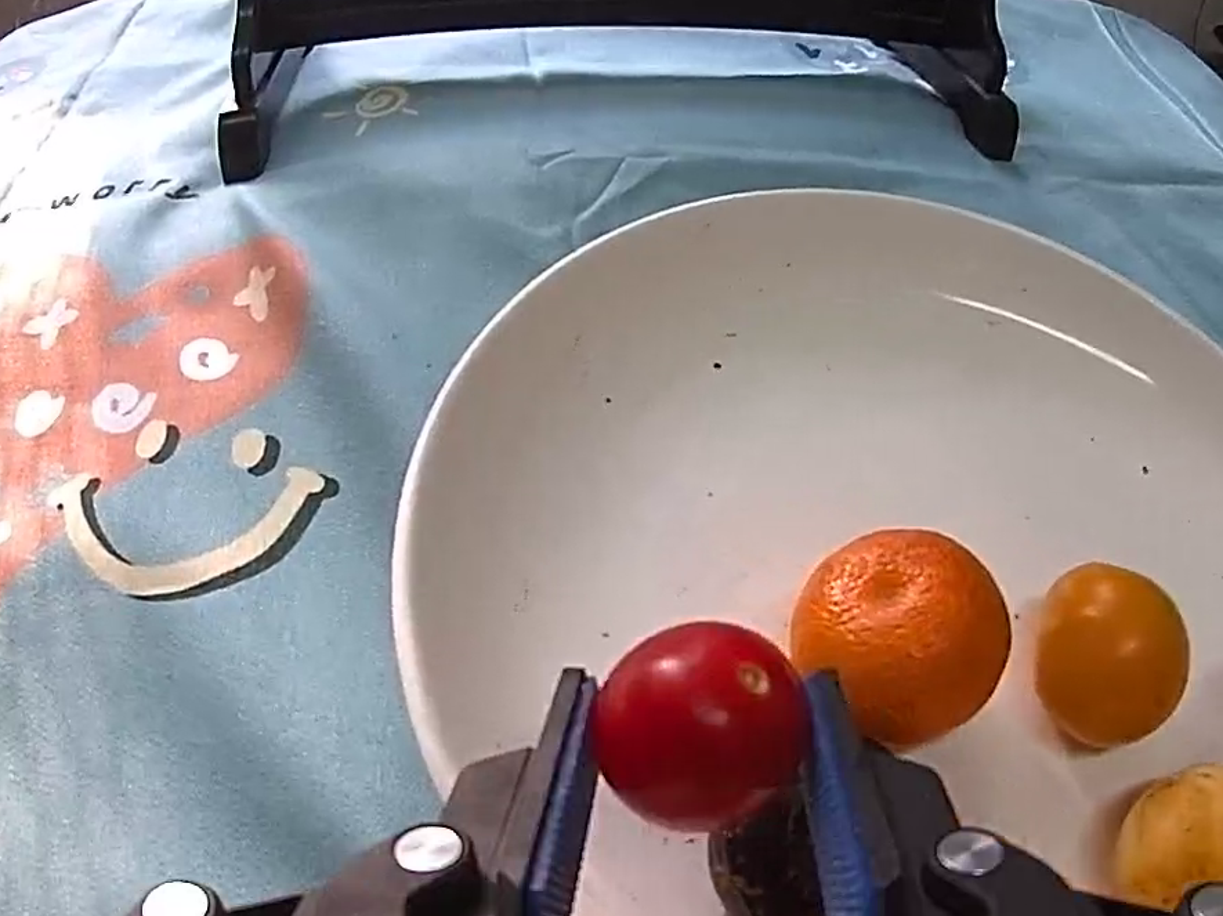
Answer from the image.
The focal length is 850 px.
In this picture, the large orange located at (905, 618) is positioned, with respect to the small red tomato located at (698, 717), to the right.
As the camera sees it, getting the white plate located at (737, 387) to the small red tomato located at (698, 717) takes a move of 1 centimetre to the left, 5 centimetres down and 13 centimetres back.
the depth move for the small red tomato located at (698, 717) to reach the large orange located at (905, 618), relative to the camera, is farther
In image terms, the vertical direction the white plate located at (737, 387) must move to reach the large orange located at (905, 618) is down.
